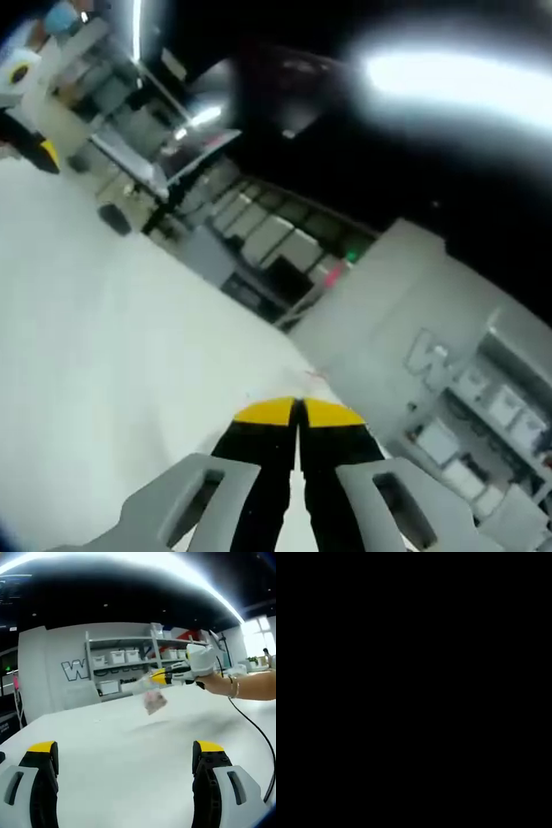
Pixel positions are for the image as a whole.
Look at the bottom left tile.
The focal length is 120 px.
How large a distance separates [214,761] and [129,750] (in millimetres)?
218

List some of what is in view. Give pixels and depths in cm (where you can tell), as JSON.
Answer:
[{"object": "white table", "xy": [111, 742], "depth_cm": 30.3}, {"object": "small clear resealable bag", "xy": [154, 701]}, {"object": "black cable", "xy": [258, 728]}]

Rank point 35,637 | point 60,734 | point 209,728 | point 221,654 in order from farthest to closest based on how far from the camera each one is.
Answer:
point 221,654 → point 35,637 → point 60,734 → point 209,728

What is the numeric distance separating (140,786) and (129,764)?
0.207ft

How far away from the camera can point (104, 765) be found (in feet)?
0.65

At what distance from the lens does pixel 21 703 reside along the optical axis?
68.99 inches

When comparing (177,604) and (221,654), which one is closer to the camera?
(177,604)

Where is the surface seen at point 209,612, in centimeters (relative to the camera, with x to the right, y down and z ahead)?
(275.9, -286.3, 329.7)

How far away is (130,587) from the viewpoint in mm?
2054

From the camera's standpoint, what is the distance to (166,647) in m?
3.72

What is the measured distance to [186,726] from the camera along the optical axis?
32.7 centimetres

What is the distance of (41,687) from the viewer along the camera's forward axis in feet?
6.99

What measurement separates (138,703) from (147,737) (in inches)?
20.12

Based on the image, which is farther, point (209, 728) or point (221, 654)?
point (221, 654)

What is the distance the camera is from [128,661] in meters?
2.58

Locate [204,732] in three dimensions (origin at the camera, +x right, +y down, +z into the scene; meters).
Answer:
(0.169, 0.105, 0.263)

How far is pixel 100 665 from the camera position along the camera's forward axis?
8.077 feet

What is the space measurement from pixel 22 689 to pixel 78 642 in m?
1.89
